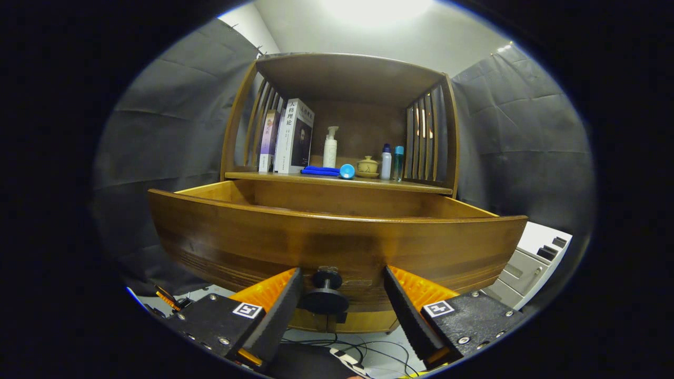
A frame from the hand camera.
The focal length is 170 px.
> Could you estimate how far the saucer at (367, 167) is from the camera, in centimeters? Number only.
56.4
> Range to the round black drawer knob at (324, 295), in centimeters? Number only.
11.3
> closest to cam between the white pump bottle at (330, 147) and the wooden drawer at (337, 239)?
wooden drawer
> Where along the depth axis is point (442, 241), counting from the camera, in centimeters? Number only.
14.8
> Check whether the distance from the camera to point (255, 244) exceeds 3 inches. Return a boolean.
true
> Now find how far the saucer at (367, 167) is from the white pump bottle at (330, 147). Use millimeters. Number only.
150
